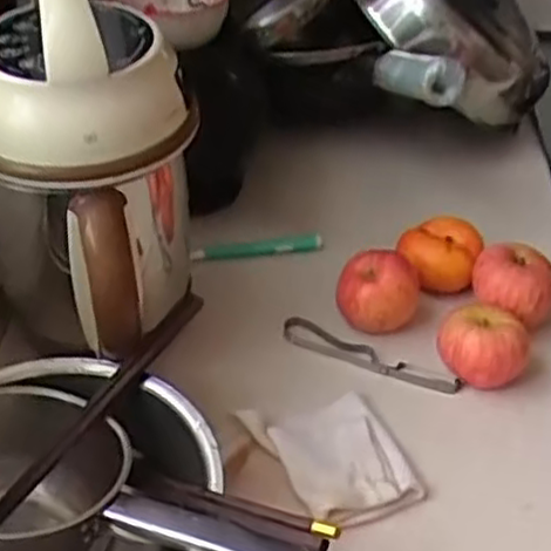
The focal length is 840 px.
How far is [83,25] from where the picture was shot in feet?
1.75

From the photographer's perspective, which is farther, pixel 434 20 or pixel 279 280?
pixel 434 20

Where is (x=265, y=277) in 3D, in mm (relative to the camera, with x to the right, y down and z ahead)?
(-10, 2, 820)

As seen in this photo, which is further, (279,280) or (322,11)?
(322,11)

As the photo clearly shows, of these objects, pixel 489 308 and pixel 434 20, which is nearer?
pixel 489 308

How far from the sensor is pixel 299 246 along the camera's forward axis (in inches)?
33.15

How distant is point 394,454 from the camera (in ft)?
2.08

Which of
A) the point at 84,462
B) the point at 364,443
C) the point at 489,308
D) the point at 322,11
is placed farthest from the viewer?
the point at 322,11

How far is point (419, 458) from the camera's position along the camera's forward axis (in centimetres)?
63.7

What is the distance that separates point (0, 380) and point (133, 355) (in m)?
0.09

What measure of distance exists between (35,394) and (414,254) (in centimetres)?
36.9

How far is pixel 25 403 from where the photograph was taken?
583 millimetres

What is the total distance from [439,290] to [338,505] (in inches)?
10.83

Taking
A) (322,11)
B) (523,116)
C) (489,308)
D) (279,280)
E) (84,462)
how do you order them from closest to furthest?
(84,462)
(489,308)
(279,280)
(322,11)
(523,116)

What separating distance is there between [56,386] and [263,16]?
578mm

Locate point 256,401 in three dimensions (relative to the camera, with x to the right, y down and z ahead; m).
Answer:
(-0.017, 0.111, 0.740)

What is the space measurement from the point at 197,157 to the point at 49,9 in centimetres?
36.2

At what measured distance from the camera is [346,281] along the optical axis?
0.73 metres

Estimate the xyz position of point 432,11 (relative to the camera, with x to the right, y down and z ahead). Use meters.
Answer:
(0.183, -0.310, 0.977)

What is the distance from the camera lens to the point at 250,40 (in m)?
0.88

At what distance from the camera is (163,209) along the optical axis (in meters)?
0.71

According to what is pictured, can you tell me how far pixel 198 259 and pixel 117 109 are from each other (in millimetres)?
282

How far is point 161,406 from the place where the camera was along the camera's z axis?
589 mm
